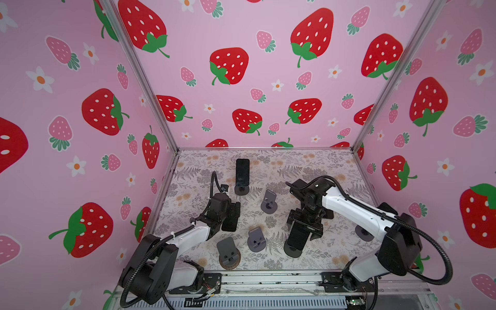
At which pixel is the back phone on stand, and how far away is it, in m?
(242, 165), 0.991 m
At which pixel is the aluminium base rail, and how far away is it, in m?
(326, 288), 0.738 m
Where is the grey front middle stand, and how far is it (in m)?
(256, 242), 0.807 m
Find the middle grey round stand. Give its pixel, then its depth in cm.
(269, 205), 91.4 cm
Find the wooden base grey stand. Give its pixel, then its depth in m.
(230, 257), 0.760 m
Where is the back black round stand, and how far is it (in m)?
(239, 190), 1.033 m
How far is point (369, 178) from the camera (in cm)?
113.9
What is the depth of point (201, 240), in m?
0.598
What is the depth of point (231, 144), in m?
1.255
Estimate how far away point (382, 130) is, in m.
1.017
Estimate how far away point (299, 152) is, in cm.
122.3
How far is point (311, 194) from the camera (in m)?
0.587
